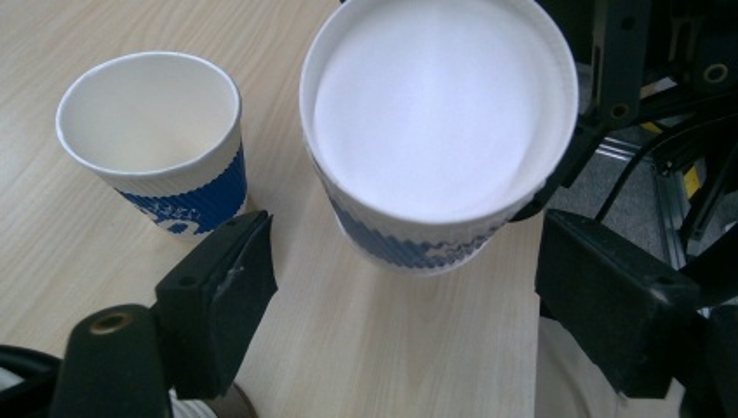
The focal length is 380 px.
camera to the spot at x=425, y=312 distance pls
a: 37.3 cm b: 23.7 cm
Answer: b
Who's closer to the camera, the spot at x=288, y=335 or the spot at x=610, y=168?
a: the spot at x=610, y=168 b: the spot at x=288, y=335
Answer: b
Who is nearer to the camera, the spot at x=455, y=33 or the spot at x=261, y=352?
a: the spot at x=455, y=33 b: the spot at x=261, y=352
Answer: a
In this picture, how far from the camera is the spot at x=704, y=197?
a: 199.6 cm b: 28.0 cm c: 53.9 cm d: 103.7 cm
Answer: d
Estimate how far from the lens the spot at x=223, y=56 is.
a: 184.8 cm b: 103.6 cm c: 32.6 cm d: 58.1 cm
Answer: c
Tell me how far it is between the spot at x=288, y=335 and the spot at x=261, y=352. Answer in cm.
Answer: 1.7 cm
how far between the spot at x=223, y=56 and the spot at x=455, y=33
a: 7.8 cm b: 30.2 cm c: 15.4 cm d: 59.4 cm
Answer: b
